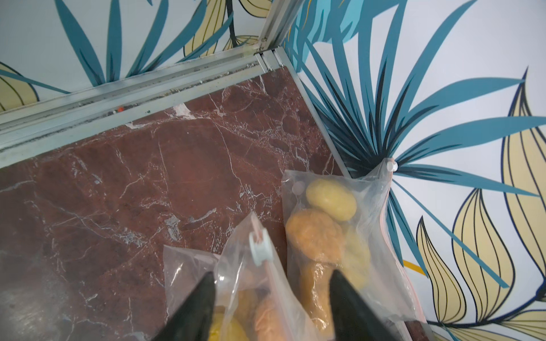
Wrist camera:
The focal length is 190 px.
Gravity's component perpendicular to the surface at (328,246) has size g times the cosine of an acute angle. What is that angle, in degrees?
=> 16
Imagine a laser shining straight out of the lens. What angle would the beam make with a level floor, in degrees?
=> 65
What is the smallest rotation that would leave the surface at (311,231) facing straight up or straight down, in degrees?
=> 31
